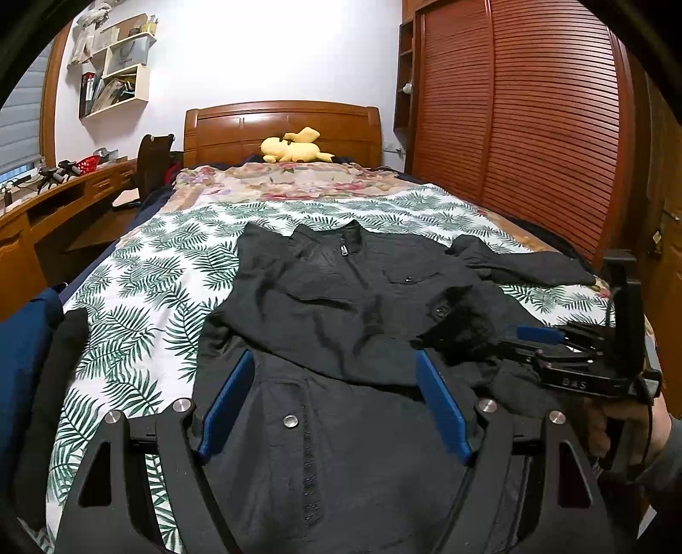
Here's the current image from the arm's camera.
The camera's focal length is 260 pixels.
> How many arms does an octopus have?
Eight arms
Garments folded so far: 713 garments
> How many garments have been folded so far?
713 garments
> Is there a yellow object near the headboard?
Yes, there is a yellow object near the headboard.
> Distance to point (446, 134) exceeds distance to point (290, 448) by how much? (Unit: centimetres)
95.3 cm
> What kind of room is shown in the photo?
A bedroom
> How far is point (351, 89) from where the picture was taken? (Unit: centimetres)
148.5 cm
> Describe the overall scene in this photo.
A dark garment is spread out on a bed with a leaf-patterned cover and a wooden headboard. A desk and wall shelves are on the left, and a tall reddish-brown wardrobe with slatted doors is on the right. Black gripper parts with blue pads are in the foreground, and a hand holds another device at the right.
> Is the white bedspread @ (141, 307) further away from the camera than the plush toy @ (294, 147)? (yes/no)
No
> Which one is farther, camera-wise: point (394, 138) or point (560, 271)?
Point (394, 138)
